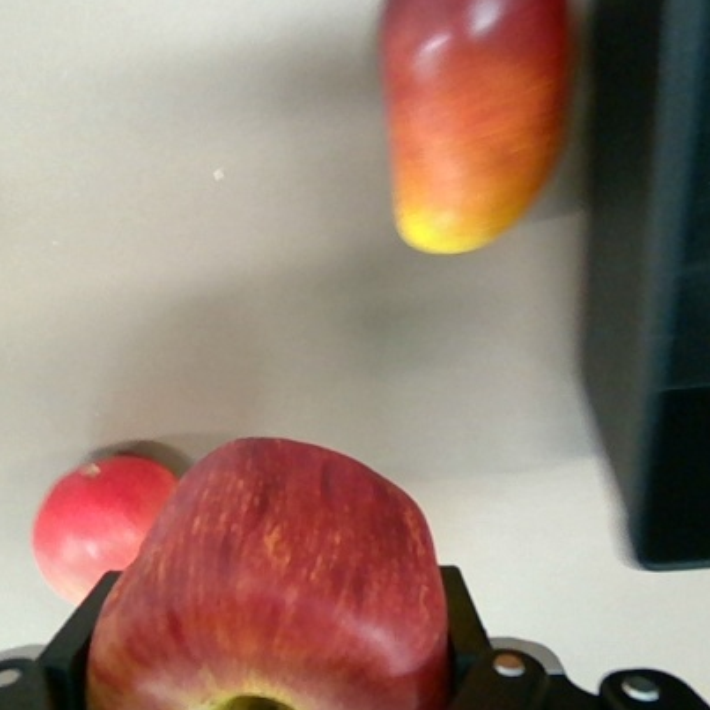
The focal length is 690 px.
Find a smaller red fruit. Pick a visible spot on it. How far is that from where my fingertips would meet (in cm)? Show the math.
Where the fingertips would meet: at (283, 597), depth: about 16.4 cm
Smaller red fruit: at (101, 522), depth: about 32.0 cm
Ahead = object depth - fingertip depth = 32.0 - 16.4 = 15.6 cm
Right of the fingertips: about -9.5 cm
Down from the fingertips: about 2.4 cm
Distance = sqrt(ahead^2 + right^2 + down^2) = sqrt(15.6^2 + (-9.5)^2 + 2.4^2) = 18.4 cm
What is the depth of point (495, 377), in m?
0.334
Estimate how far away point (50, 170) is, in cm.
28.8
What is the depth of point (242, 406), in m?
0.348
